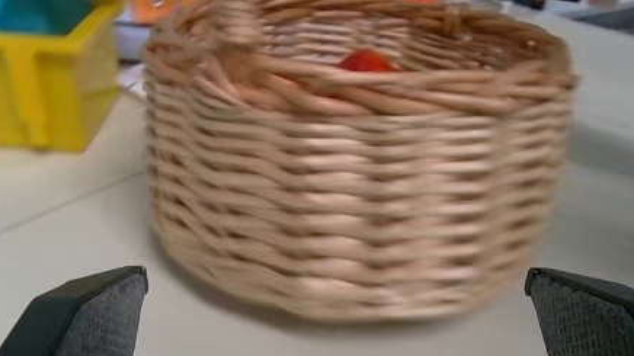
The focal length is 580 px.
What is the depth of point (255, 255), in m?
0.222
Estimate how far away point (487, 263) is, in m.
0.237
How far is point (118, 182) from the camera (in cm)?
35.3
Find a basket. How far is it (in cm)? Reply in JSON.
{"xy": [326, 192], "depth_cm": 20.6}
